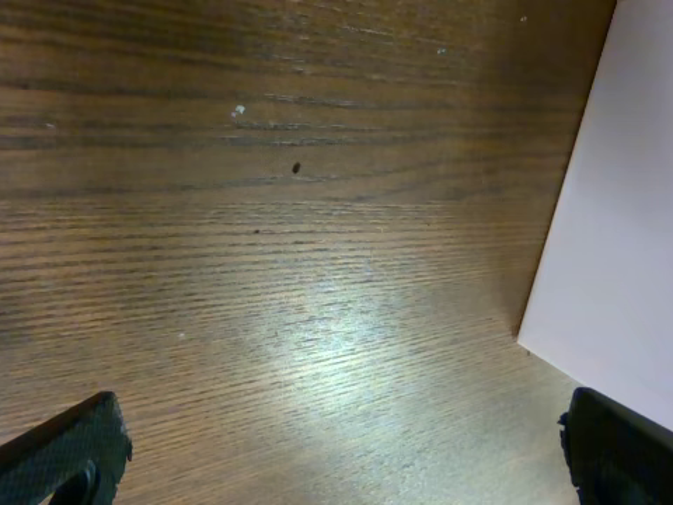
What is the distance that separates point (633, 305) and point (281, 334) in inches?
5.09

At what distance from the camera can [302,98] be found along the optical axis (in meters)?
0.116

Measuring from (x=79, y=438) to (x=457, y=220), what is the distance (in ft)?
0.423

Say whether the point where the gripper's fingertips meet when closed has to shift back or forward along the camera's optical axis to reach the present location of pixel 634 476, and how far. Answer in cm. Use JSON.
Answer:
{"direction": "back", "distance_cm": 2.4}

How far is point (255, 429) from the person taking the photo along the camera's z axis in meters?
0.150

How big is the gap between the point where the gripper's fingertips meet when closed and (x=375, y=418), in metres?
0.092

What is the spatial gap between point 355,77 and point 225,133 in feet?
0.126

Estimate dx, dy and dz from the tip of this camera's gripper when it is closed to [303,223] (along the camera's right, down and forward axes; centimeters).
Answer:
(-1.1, -4.2, 3.5)

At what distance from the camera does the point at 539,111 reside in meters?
0.164

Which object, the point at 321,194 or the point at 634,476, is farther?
the point at 321,194

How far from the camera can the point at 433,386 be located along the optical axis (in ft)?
0.633

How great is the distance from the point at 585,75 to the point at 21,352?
200 mm

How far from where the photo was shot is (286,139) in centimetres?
11.8

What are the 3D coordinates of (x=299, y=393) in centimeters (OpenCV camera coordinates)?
(-1.2, 4.8, 15.4)

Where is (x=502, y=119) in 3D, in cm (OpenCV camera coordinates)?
(5.8, -4.6, 15.6)

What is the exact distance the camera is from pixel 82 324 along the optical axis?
0.109m

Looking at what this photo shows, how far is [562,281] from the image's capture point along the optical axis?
188 millimetres

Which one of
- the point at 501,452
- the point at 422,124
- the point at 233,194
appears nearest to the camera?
the point at 233,194

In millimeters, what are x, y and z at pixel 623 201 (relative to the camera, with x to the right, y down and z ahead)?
(107, -19, 165)

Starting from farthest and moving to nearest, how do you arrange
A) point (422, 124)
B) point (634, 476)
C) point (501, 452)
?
point (501, 452) > point (422, 124) > point (634, 476)

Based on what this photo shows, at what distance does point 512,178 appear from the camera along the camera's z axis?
0.170 meters

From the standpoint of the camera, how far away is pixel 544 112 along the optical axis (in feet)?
0.543

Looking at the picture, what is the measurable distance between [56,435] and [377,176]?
0.101 meters

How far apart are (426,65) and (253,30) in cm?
5.3

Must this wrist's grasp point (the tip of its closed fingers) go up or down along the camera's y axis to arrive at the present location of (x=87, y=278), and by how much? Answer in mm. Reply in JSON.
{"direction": "up", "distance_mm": 28}

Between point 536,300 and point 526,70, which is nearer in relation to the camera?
point 526,70

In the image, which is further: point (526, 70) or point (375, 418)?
point (375, 418)
